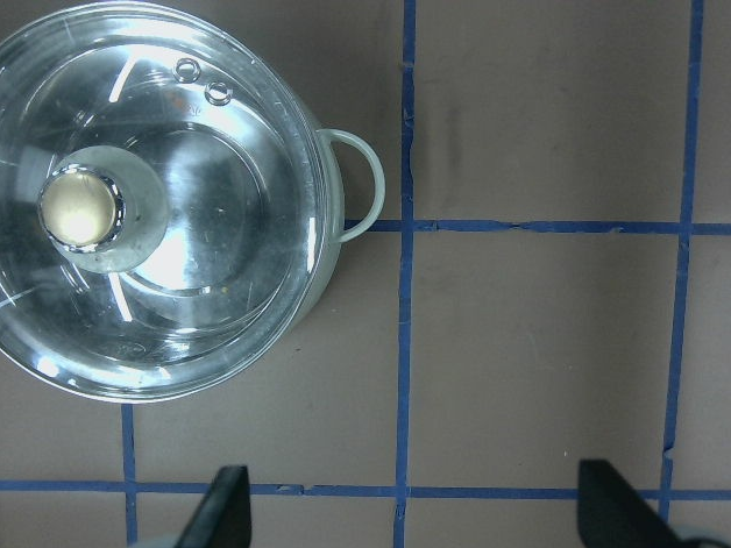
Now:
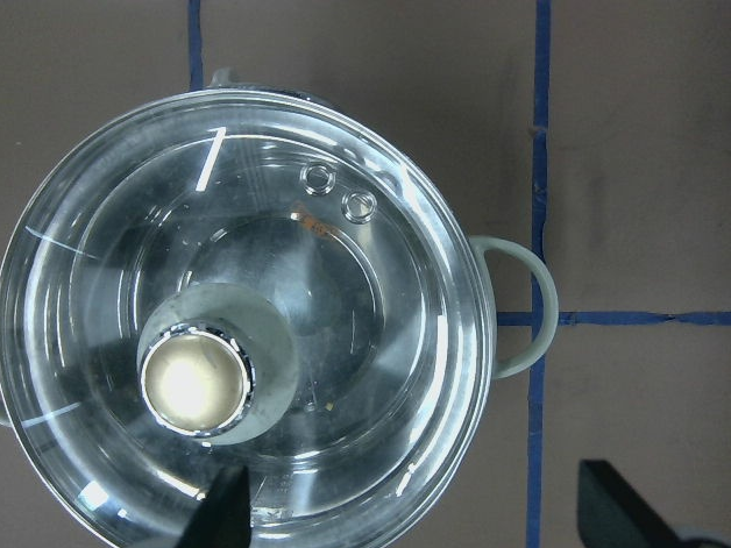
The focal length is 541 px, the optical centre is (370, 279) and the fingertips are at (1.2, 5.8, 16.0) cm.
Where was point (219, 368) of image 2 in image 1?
[96, 197]
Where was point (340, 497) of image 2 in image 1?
[212, 345]
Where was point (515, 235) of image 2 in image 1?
[387, 154]
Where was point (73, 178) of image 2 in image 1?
out of view
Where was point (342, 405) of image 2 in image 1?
[235, 288]
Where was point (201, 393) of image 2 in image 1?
[82, 215]
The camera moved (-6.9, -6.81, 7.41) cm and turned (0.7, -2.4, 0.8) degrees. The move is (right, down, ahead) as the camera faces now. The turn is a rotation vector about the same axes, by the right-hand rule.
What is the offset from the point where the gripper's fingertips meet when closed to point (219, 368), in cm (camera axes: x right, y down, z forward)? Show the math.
Same point in image 1: (96, 197)
Lens distortion: small
Without the rotation = (96, 197) rotated by (-0.7, 2.4, -0.8) degrees = (123, 209)
Disparity in y = 209 - 368 = -159 px
Pixels from centre = 209 - 279 = -70 px
Depth = (focal length * move down - pixels from centre * move ahead) / disparity = (541 * (-6.81) - (-70) * 7.41) / (-159) = (-3684.21 - (-518.7)) / (-159) = -3165.51 / (-159) = 19.9 cm
Right of the camera = (x - centre x) * depth / focal length = (219 - 370) * 19.9 / 541 = -5.6 cm
Down from the camera = (y - centre y) * depth / focal length = (368 - 279) * 19.9 / 541 = 3.3 cm
From the fingertips = (right, down, depth) - fingertips = (-5.6, 3.3, 19.9) - (1.2, 5.8, 16.0) = (-6.8, -2.5, 3.9) cm
Between the fingers? no
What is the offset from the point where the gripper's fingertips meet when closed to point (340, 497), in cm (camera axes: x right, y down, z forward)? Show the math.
Same point in image 1: (212, 345)
Lens distortion: small
Without the rotation = (212, 345) rotated by (-0.7, 2.4, -0.8) degrees = (237, 353)
Disparity in y = 353 - 497 = -144 px
Pixels from centre = 353 - 279 = 74 px
Depth = (focal length * move down - pixels from centre * move ahead) / disparity = (541 * (-6.81) - 74 * 7.41) / (-144) = (-3684.21 - 548.34) / (-144) = -4232.55 / (-144) = 29.4 cm
Right of the camera = (x - centre x) * depth / focal length = (340 - 370) * 29.4 / 541 = -1.6 cm
Down from the camera = (y - centre y) * depth / focal length = (497 - 279) * 29.4 / 541 = 11.8 cm
From the fingertips = (right, down, depth) - fingertips = (-1.6, 11.8, 29.4) - (1.2, 5.8, 16.0) = (-2.8, 6.0, 13.4) cm
Between the fingers? no
